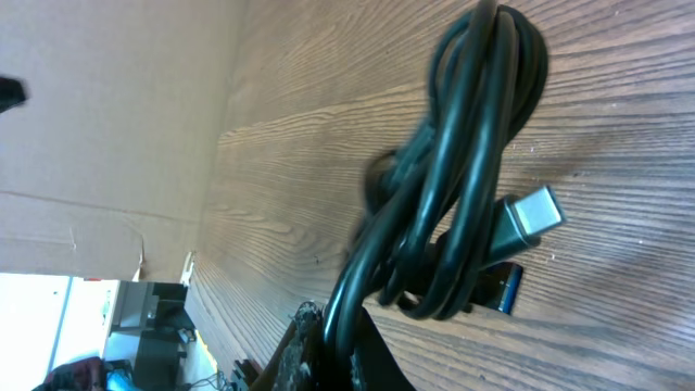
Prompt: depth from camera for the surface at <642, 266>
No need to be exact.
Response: 174 millimetres

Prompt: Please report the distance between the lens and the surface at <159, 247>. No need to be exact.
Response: 804 millimetres

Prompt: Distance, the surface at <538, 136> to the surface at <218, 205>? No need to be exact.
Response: 665 millimetres

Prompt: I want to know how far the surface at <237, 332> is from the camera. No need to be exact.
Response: 559 millimetres

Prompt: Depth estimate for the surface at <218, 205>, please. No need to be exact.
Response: 759 millimetres

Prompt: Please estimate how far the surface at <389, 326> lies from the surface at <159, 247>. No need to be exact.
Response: 683 millimetres

